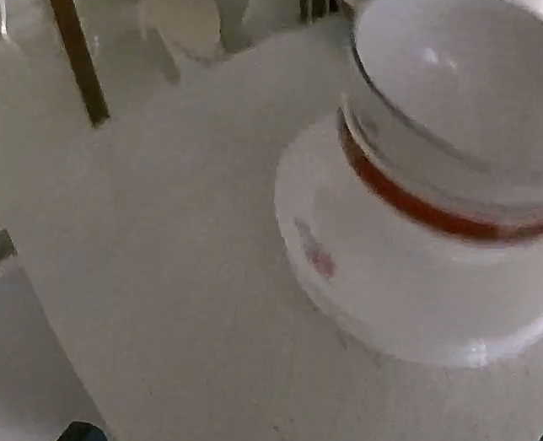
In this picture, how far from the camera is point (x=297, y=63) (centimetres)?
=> 32.4
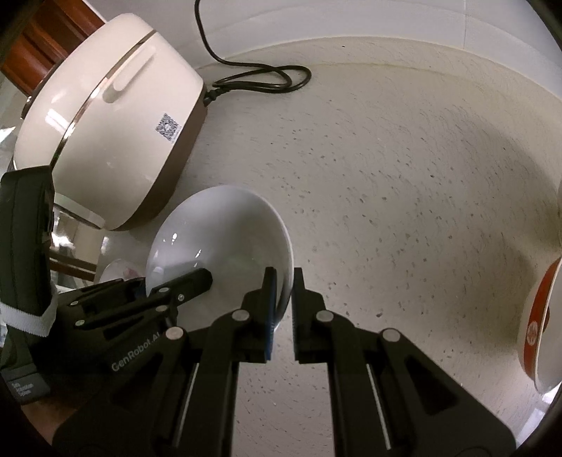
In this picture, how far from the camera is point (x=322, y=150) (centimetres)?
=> 16.7
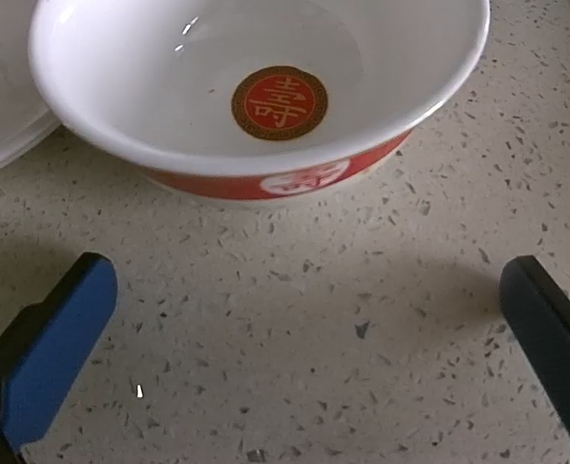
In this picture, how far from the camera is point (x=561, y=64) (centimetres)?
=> 13.3
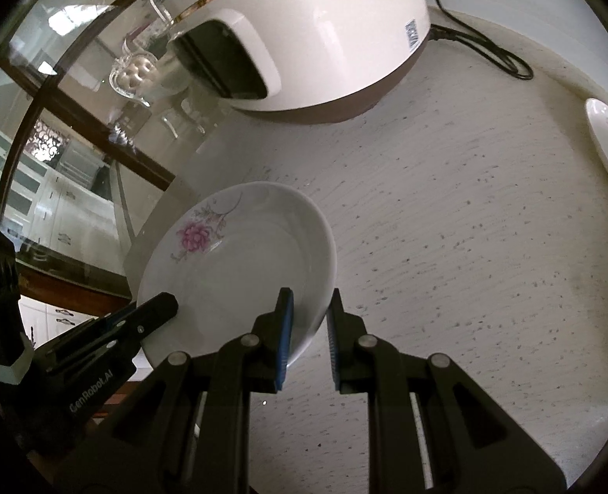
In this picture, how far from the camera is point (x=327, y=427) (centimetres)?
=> 11.7
